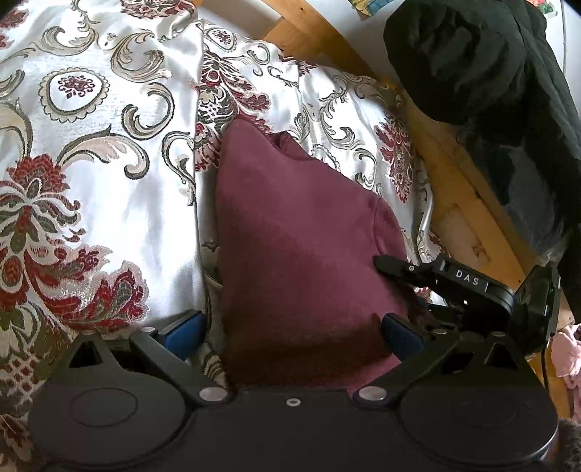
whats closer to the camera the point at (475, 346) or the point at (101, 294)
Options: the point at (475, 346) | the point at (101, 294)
the point at (475, 346)
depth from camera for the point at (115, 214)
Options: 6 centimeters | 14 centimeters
14 centimeters
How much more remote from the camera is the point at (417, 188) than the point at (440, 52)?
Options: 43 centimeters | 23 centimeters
23 centimeters
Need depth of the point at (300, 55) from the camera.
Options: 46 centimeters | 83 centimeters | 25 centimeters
46 centimeters
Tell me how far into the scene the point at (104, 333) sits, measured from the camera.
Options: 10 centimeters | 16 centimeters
10 centimeters
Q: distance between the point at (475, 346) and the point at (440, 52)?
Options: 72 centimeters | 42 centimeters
42 centimeters
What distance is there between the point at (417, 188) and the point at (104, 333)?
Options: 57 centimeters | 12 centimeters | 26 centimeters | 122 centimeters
57 centimeters
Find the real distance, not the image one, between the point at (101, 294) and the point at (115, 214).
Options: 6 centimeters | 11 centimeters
6 centimeters
